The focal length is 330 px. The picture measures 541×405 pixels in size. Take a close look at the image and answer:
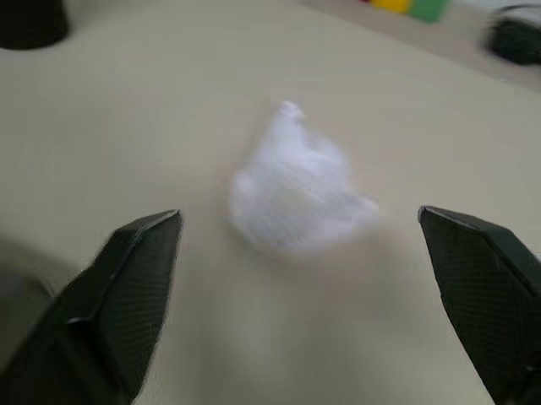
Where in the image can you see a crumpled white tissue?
[296, 190]

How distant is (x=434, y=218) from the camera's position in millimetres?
93

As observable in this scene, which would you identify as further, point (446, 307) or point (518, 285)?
point (446, 307)

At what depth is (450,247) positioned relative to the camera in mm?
84

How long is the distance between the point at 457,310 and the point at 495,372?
0.016m

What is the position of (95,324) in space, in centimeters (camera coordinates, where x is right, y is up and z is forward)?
(-2.8, -2.0, 5.4)

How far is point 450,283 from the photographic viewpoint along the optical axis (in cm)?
8.4

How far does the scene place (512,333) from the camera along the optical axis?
0.062m

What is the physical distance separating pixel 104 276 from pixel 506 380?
0.257 feet

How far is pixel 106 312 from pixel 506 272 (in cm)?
7.4

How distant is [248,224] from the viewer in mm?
157

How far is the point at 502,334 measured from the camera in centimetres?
6.4

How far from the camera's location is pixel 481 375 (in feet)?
0.231

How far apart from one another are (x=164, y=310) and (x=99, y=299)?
0.032 m

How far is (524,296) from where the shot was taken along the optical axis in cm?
5.9

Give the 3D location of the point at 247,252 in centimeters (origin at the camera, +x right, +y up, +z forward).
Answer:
(-0.8, -2.2, 14.4)
